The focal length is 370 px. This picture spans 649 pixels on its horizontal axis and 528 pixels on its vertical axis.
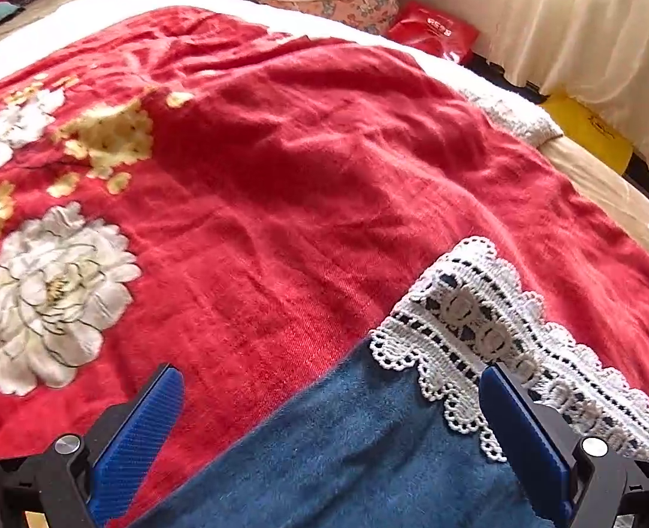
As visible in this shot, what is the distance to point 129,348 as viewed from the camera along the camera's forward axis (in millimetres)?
138

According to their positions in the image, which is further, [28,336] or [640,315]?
[640,315]

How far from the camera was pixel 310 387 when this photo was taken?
0.122 metres

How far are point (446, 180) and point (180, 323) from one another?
15.8 cm

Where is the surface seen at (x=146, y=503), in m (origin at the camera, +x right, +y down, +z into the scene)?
(-0.065, 0.086, 0.101)

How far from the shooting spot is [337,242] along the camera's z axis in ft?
0.538

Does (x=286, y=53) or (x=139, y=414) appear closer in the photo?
(x=139, y=414)

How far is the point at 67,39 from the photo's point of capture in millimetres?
366

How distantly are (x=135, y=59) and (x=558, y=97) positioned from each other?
4.312ft

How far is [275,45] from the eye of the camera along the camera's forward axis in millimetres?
264

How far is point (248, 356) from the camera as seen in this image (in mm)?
138

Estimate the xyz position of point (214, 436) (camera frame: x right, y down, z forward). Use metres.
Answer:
(-0.040, 0.062, 0.120)

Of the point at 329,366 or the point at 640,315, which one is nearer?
the point at 329,366

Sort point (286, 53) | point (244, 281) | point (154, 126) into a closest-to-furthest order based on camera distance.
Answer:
point (244, 281)
point (154, 126)
point (286, 53)

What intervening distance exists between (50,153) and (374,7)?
47.88 inches

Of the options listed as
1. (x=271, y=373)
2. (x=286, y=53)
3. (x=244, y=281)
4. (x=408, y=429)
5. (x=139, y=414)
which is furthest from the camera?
(x=286, y=53)

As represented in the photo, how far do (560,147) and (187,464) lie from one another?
13.50 inches

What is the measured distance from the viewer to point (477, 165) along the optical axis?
8.61 inches

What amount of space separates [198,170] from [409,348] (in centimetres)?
14.8

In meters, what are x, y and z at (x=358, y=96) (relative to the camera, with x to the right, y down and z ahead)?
(0.021, -0.102, 0.208)

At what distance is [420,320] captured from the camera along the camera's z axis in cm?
12.8

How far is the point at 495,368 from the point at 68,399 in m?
0.165

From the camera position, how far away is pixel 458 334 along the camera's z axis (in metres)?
0.129
